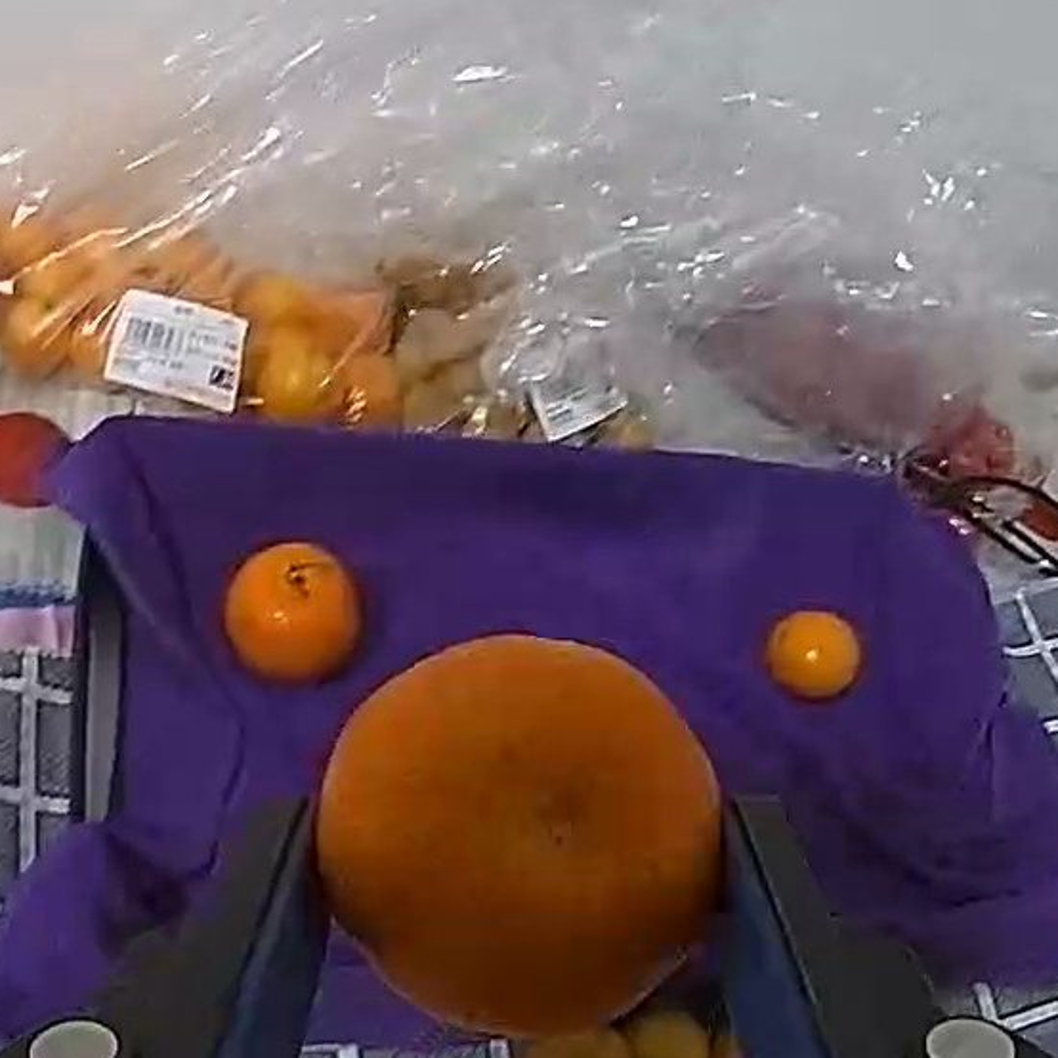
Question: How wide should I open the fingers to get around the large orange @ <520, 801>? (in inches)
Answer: I'd put it at 1.5 in.

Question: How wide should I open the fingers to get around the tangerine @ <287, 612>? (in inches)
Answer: I'd put it at 1.7 in.

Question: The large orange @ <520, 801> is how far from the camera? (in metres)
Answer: I'd say 0.105 m.

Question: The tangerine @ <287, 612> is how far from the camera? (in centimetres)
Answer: 35.0 cm, roughly.

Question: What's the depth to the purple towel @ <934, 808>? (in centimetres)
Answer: Maybe 39.9 cm.

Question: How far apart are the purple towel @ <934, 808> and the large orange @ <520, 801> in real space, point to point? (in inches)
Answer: Straight line: 13.4 in.

